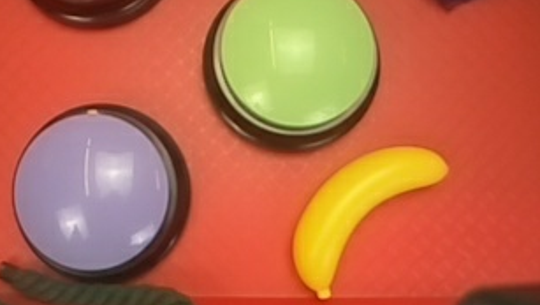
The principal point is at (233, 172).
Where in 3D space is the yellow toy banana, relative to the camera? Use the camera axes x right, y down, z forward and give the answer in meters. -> (0.060, 0.015, 0.271)
